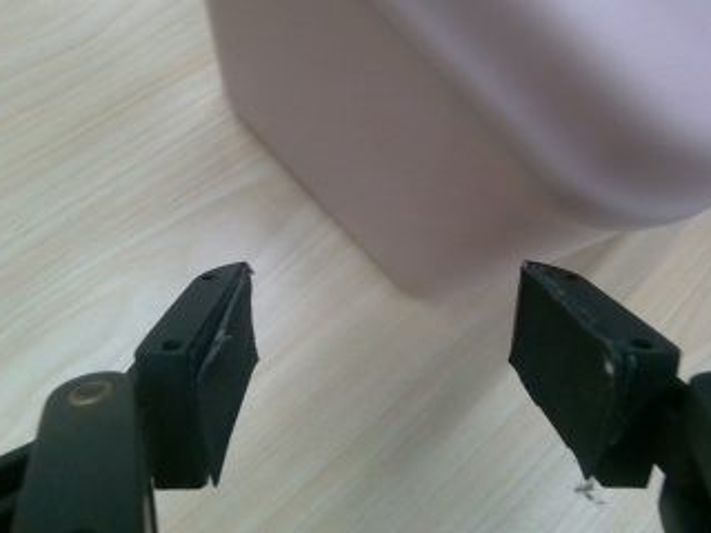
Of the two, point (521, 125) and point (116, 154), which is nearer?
point (521, 125)

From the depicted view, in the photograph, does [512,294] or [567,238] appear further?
[512,294]

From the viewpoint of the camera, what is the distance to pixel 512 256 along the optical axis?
0.14 metres

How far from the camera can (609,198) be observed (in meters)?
0.09

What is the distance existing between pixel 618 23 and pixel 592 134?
1.8cm

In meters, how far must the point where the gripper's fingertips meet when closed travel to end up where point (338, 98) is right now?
0.06

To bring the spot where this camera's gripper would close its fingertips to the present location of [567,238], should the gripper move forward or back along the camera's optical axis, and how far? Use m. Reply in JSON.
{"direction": "back", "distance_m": 0.021}

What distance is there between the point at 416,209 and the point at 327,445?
0.11 meters

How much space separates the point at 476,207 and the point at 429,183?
16 mm

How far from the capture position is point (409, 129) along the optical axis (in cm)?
12.3

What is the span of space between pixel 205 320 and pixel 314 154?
113 millimetres

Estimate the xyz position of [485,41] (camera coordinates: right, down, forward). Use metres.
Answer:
(0.024, -0.041, 0.088)

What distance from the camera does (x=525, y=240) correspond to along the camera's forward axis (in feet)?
0.36

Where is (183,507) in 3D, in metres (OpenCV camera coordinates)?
(-0.067, 0.093, 0.183)

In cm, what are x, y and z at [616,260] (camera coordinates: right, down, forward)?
(12.7, -0.3, 23.9)

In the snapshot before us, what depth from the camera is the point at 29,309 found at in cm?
18.8

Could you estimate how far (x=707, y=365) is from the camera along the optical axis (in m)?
0.23

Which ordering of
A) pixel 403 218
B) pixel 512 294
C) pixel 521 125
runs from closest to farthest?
pixel 521 125 < pixel 403 218 < pixel 512 294

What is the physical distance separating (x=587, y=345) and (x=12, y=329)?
0.20m

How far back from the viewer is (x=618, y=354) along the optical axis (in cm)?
7.0

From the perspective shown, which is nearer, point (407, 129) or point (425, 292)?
point (407, 129)

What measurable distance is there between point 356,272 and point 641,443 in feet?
0.50

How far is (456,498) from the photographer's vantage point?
199mm

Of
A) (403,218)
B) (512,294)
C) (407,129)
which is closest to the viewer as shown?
(407,129)

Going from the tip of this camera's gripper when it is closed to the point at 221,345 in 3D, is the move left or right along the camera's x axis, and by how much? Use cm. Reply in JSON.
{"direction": "left", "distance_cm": 2.8}

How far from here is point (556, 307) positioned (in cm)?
8.7

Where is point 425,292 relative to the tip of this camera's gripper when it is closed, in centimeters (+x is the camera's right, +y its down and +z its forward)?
(2.3, 0.3, 8.5)
